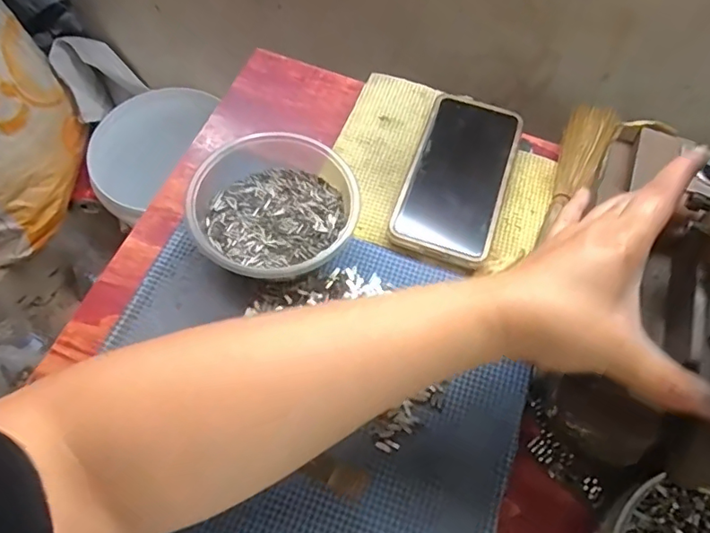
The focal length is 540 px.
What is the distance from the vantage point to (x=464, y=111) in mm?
463

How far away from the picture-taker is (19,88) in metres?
0.809

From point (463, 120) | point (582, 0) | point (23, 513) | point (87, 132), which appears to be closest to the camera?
point (23, 513)

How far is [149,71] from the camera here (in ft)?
3.794

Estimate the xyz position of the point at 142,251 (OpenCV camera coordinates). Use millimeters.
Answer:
(-161, -11, 408)

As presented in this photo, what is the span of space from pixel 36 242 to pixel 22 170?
0.136 meters

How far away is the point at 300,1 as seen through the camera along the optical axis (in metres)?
0.683

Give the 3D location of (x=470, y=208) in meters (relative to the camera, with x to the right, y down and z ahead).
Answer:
(0.088, -0.044, 0.413)

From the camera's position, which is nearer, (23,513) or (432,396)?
(23,513)

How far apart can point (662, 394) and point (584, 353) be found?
0.039 m

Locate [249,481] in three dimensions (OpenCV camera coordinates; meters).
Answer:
(-0.051, 0.103, 0.259)

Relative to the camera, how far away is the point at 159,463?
0.230 meters

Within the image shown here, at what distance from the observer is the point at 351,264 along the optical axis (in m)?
0.392

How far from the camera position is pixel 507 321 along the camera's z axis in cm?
26.4

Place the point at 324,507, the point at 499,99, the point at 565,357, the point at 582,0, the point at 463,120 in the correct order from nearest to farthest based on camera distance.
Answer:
the point at 565,357 → the point at 324,507 → the point at 463,120 → the point at 582,0 → the point at 499,99

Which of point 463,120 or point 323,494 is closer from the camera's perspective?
point 323,494

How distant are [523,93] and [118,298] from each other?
0.481 meters

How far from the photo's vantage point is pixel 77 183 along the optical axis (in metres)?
0.955

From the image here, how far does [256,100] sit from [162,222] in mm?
140

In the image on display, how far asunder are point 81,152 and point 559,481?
916mm

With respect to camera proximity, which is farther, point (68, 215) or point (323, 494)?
point (68, 215)

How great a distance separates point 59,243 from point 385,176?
814 mm

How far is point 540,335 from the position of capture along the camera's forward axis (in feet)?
0.865
